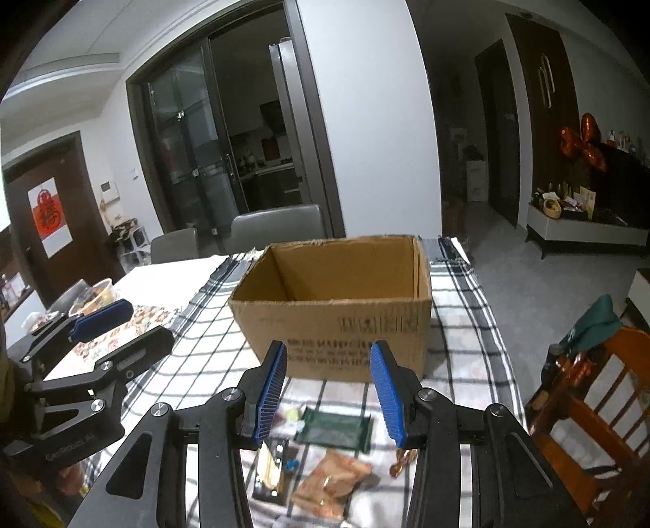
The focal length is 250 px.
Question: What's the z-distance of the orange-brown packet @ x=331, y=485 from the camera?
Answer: 181 mm

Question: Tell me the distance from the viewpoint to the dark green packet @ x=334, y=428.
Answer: 264 mm

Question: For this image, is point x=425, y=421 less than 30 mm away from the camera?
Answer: no

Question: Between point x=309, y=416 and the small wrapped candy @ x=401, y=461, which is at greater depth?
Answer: point x=309, y=416

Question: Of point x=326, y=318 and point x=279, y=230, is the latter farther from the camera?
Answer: yes

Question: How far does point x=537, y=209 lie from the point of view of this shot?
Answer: 1548 mm

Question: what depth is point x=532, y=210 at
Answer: 1626 mm

